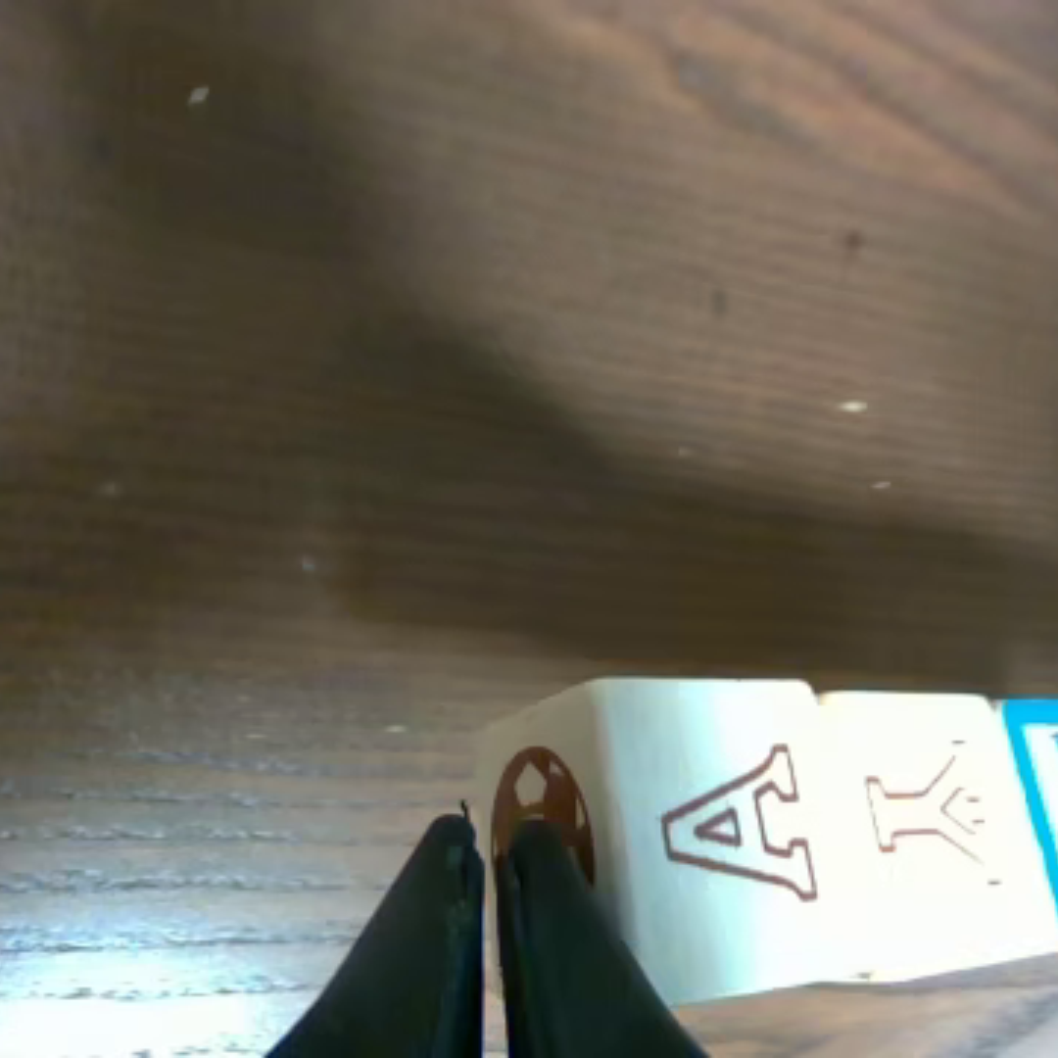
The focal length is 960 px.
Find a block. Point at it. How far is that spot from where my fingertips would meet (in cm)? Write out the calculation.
Where the fingertips would meet: at (489, 868), depth ≈ 9.5 cm
Block: at (956, 886), depth ≈ 10.6 cm
Ahead = object depth − fingertip depth = 10.6 − 9.5 = 1.1 cm
Right of the fingertips ≈ 5.2 cm
Down from the fingertips ≈ 0.6 cm
Distance = √(ahead² + right² + down²) = √(1.1² + 5.2² + 0.6²) = 5.3 cm
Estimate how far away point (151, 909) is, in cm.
14.3
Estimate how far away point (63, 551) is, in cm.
14.0
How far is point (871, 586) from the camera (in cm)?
20.2
